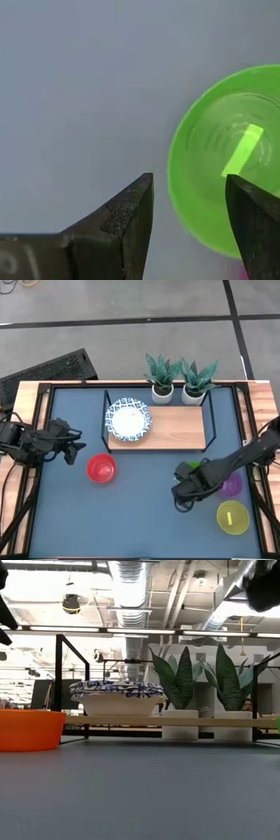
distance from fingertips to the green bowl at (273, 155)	0.096m
